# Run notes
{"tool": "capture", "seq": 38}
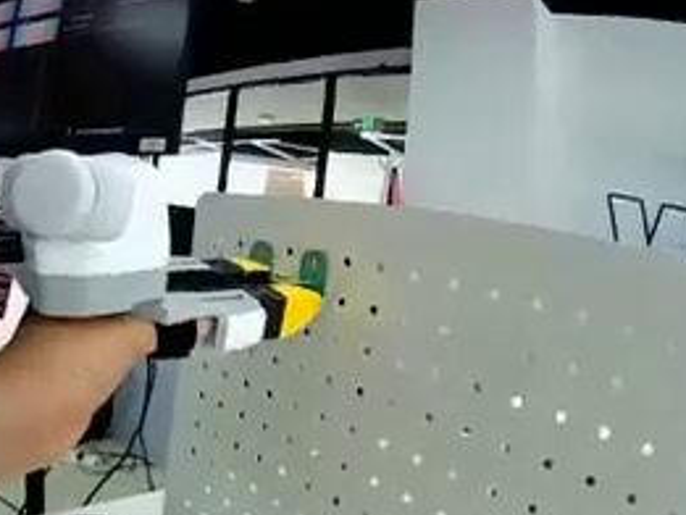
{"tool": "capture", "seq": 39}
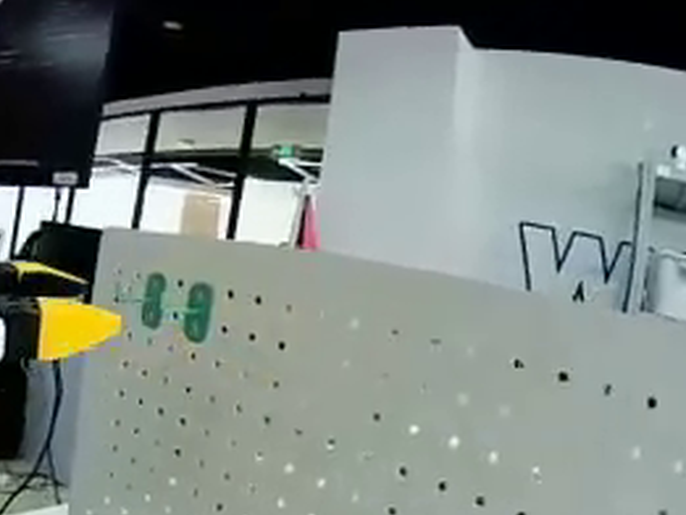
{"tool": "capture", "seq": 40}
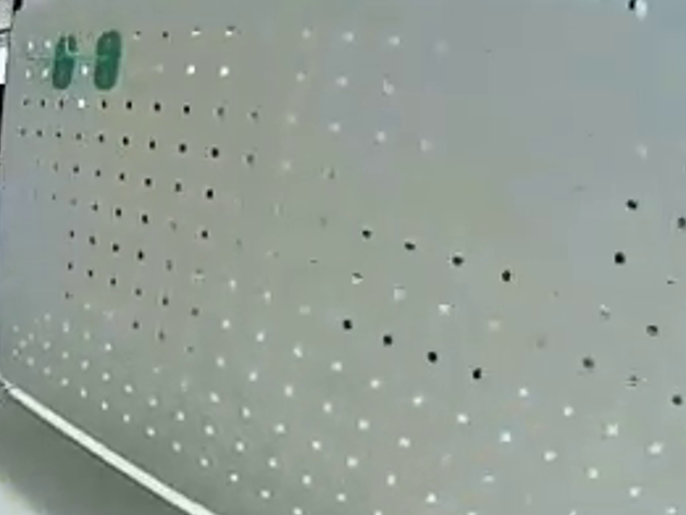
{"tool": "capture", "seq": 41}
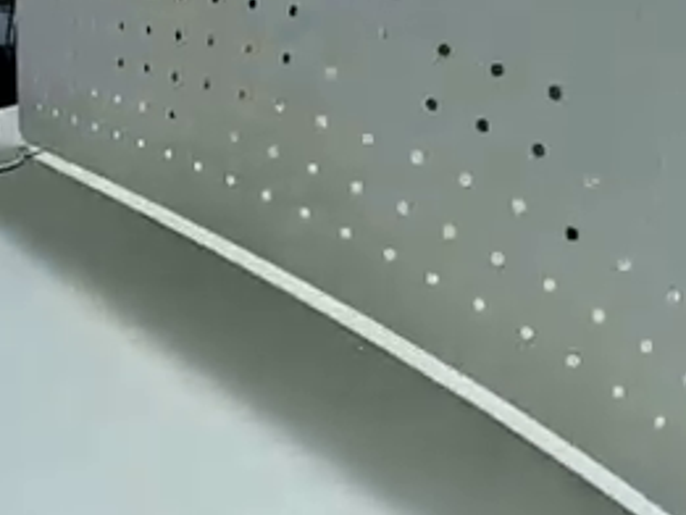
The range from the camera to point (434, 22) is 22 centimetres.
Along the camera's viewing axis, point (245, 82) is 28 centimetres out.
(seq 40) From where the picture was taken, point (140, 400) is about 37 centimetres away.
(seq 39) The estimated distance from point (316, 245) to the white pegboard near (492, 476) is 281 centimetres.
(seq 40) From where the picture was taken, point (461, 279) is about 27 centimetres away.
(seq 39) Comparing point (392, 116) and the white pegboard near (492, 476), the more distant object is point (392, 116).
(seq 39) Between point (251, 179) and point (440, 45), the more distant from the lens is point (251, 179).
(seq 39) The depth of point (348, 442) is 33 centimetres.
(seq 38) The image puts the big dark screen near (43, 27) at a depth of 59 centimetres.
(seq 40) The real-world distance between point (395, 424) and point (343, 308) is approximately 7 centimetres.
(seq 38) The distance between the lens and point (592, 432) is 25 centimetres.
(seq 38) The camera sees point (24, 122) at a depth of 59 centimetres.
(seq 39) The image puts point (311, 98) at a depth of 411 centimetres.
